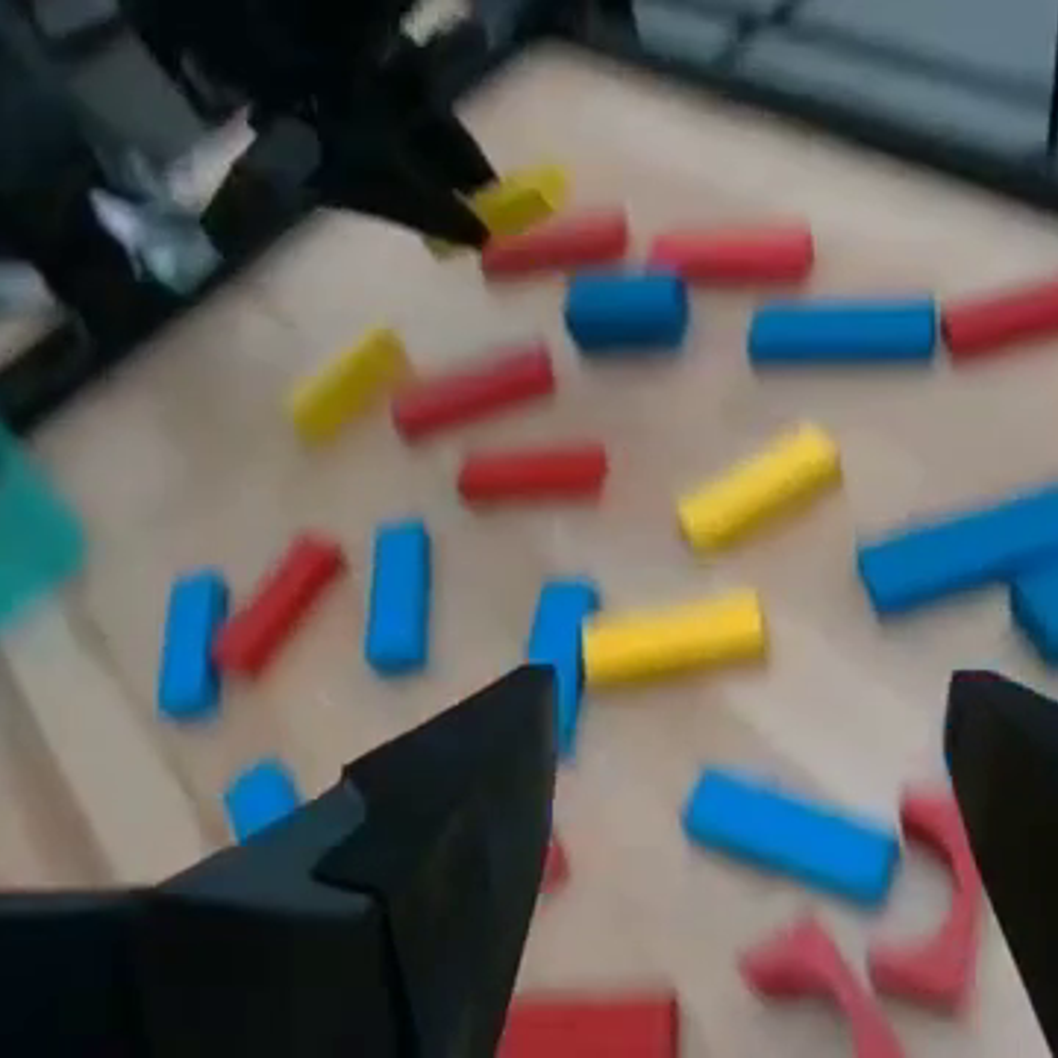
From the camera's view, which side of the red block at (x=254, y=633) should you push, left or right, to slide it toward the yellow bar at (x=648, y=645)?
Left.
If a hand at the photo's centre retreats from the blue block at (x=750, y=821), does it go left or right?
Left.
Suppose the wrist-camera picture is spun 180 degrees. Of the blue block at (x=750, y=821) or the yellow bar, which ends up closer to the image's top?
The blue block.
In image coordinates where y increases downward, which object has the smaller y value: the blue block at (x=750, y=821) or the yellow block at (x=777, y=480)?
The yellow block.
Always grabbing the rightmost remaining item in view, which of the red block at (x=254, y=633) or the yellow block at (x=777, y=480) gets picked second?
The red block.
